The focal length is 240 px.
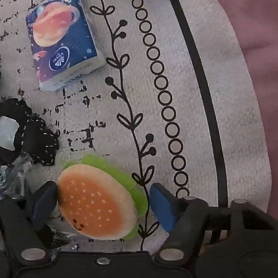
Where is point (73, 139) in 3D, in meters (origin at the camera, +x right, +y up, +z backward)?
(-0.046, 0.000, -0.164)

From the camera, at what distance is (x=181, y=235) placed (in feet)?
0.23

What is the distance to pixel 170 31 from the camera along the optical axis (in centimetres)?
15.4

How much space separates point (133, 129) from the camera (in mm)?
156

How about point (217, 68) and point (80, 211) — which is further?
point (217, 68)

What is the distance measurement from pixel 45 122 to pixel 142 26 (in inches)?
4.06

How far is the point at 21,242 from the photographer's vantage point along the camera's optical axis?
0.06m

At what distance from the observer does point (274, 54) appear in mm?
124

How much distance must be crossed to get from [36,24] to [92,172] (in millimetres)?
122

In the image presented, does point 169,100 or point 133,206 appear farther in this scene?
point 169,100

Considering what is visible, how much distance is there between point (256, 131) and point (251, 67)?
0.133ft

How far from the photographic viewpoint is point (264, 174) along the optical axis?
0.13 metres

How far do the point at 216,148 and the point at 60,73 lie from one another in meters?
0.11

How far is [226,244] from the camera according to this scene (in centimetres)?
6.1

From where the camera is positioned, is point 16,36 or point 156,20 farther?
point 16,36

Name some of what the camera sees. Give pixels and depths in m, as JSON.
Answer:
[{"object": "black stitched pouch", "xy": [22, 139], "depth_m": 0.159}, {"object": "plush hamburger", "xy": [98, 202], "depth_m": 0.117}]

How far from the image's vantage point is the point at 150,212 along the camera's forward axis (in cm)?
14.9

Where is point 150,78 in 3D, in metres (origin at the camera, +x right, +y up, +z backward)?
(0.009, 0.041, -0.157)
